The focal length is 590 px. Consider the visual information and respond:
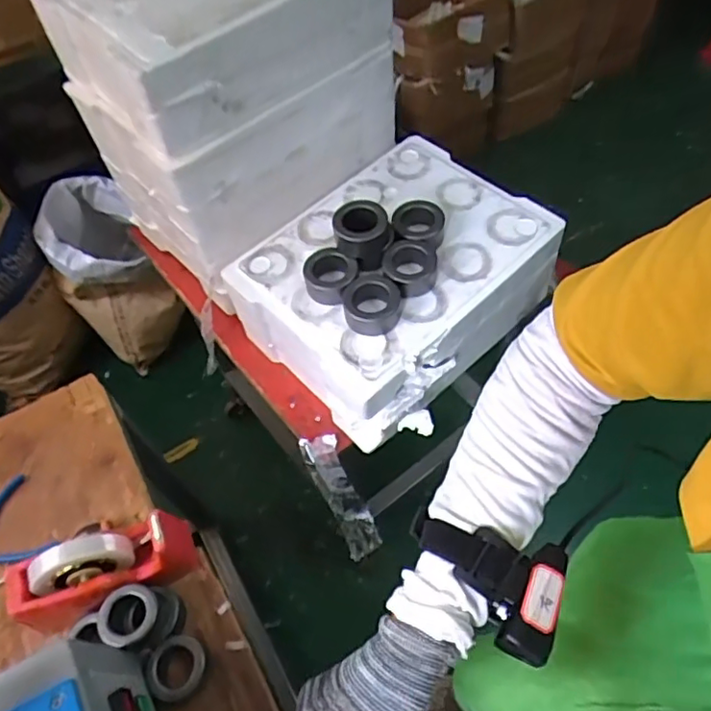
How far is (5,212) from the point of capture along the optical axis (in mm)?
1392

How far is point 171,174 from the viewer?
71.6cm

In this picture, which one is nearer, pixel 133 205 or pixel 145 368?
pixel 133 205

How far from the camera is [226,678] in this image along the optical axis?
0.701 metres

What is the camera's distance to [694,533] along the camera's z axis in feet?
1.023

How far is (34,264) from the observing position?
144.9 centimetres

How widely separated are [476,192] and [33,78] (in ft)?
4.981

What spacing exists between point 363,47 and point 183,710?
83.6cm

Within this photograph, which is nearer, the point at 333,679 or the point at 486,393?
the point at 333,679

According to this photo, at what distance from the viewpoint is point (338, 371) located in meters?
0.705

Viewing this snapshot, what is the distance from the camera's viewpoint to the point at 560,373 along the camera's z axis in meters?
0.367

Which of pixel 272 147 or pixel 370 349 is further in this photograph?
pixel 272 147

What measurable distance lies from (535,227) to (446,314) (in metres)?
0.192

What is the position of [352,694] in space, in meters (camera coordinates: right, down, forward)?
(-0.002, 0.193, 0.340)

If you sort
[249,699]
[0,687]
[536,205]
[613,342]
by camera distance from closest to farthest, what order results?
1. [613,342]
2. [0,687]
3. [249,699]
4. [536,205]

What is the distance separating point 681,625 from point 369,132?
72.2 cm

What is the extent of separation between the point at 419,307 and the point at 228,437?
0.938 meters

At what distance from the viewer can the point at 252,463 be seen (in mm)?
1445

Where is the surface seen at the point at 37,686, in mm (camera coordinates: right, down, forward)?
(-288, 300, 538)

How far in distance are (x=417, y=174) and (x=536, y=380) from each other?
0.558 meters

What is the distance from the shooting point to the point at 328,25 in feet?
2.323

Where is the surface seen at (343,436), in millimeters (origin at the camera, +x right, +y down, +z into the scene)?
(-17, 112, 817)

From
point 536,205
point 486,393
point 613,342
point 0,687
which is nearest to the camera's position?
point 613,342
